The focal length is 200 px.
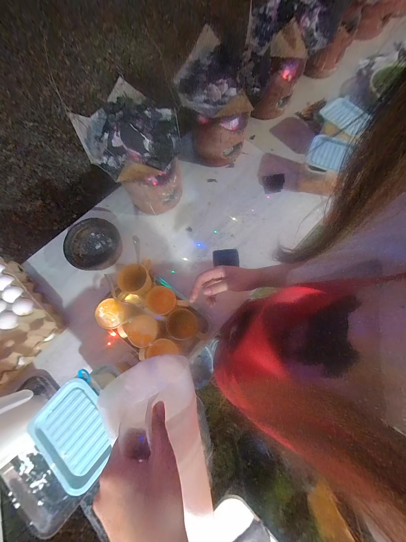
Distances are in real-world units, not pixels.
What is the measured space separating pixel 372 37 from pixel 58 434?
1.75m

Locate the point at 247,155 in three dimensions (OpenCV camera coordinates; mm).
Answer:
(168, -438, 757)

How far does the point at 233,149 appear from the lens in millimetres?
726

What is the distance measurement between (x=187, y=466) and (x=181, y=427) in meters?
0.05

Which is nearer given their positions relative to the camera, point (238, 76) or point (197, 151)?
point (238, 76)

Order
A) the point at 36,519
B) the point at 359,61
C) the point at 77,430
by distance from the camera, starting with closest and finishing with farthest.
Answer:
1. the point at 77,430
2. the point at 36,519
3. the point at 359,61

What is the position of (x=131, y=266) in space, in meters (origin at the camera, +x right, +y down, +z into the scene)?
(-0.193, -0.013, 0.537)

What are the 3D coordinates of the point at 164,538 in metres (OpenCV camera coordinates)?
(-0.031, 0.213, 0.159)

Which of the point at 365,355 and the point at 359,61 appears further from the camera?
the point at 359,61

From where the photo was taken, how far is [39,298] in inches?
23.78

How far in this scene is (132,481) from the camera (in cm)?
17.6

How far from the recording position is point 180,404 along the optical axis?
269 millimetres

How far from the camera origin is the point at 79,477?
32.0 cm

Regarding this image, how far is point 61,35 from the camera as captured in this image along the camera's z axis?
39.6 cm

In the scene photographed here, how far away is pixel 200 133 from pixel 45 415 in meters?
0.77

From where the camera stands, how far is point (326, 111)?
0.66 m

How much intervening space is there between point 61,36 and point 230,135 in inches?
16.96

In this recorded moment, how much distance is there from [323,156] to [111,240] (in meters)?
0.73

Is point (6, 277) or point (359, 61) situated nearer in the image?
point (6, 277)

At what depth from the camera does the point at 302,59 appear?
635mm

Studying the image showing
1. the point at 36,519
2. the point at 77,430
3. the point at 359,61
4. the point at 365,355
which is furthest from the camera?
the point at 359,61

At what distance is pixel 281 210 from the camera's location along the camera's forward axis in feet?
2.24

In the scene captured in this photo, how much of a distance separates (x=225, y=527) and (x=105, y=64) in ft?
4.34
